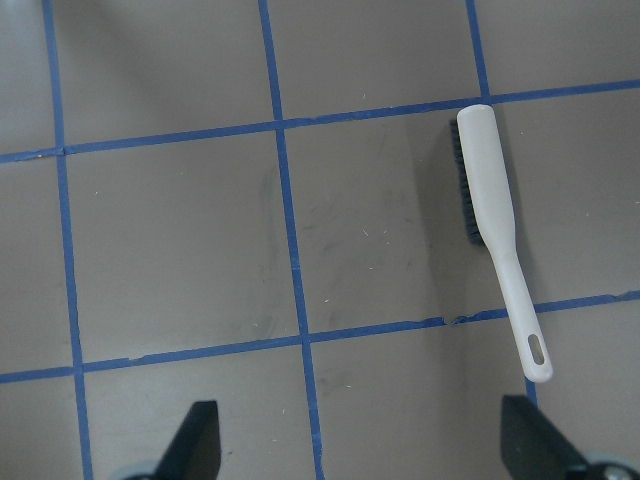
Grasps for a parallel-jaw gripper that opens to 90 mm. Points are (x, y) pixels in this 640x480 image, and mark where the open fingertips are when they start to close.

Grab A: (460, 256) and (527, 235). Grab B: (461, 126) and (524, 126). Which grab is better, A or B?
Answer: A

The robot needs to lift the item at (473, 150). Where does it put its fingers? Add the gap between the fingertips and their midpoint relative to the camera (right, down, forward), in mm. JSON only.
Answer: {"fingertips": [[455, 240], [524, 229]], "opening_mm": 74, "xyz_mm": [176, -7, 486]}

